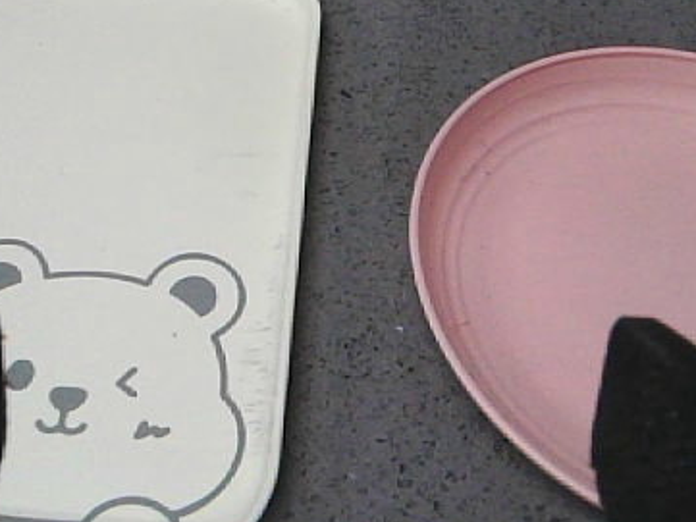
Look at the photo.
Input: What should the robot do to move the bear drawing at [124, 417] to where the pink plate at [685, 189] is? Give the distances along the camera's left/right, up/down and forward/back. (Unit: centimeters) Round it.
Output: right by 20 centimetres, up by 7 centimetres, forward by 6 centimetres
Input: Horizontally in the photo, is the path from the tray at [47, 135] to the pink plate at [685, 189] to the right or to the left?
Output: right
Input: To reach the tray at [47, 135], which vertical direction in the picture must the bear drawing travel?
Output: up
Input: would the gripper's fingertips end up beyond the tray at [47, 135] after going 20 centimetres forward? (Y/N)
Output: N
